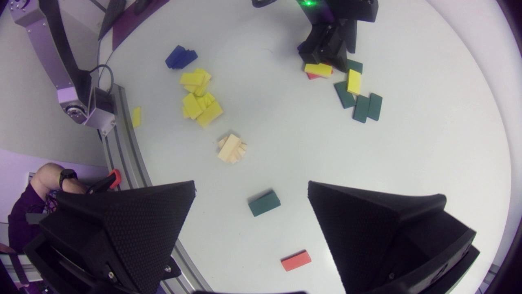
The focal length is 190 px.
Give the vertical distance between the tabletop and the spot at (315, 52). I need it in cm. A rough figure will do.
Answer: It's 9 centimetres up.
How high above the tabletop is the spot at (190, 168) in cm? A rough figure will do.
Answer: Its height is 0 centimetres.
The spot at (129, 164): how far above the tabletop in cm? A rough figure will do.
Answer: It's 4 centimetres up.
